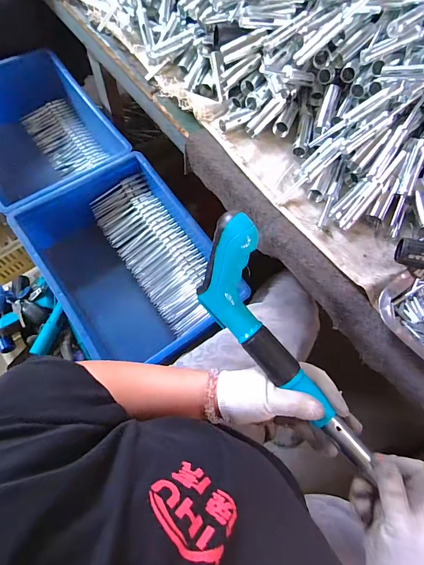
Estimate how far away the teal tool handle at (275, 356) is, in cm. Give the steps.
Edges: (233, 213), (371, 482)
Actual span ~ 32.1 cm
Span in pixels = sqrt((371 - 233)**2 + (482 - 213)**2) = 302 px
Focal length ~ 330 px
Distance = focal length * actual span / span in pixels = 330 * 32.1 / 302 = 35.1 cm
